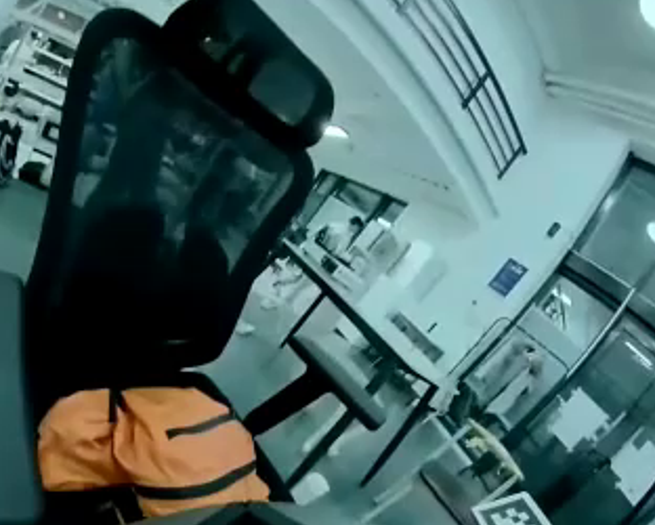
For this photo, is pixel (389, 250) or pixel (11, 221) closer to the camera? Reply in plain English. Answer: When pixel (389, 250) and pixel (11, 221) are compared by distance to the camera, the closer is pixel (11, 221).
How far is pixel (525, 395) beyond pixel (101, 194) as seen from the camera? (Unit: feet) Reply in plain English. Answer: The distance from the camera to pixel (525, 395) exceeds that to pixel (101, 194) by 9.5 feet.
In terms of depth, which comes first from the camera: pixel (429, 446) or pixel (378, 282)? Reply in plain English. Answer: Of pixel (429, 446) and pixel (378, 282), the shallower in depth is pixel (429, 446).
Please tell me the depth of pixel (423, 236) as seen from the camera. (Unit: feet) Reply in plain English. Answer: Pixel (423, 236) has a depth from the camera of 16.5 feet.
